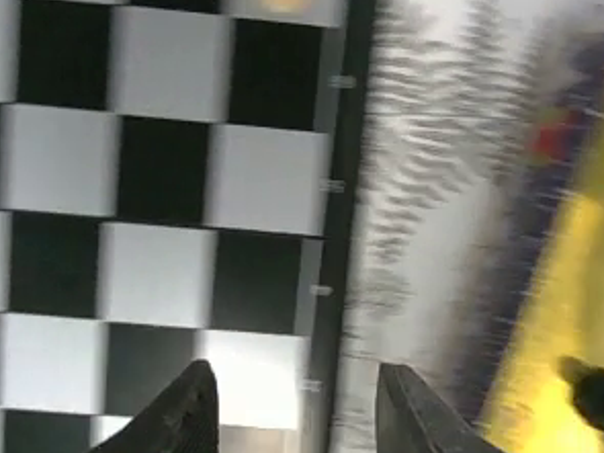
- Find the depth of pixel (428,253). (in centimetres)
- about 29.8 cm
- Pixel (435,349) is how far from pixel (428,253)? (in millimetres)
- about 34 mm
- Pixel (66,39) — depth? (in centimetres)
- about 26.5 cm
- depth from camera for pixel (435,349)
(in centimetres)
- about 30.3 cm
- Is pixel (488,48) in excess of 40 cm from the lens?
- no
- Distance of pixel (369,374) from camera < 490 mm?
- yes
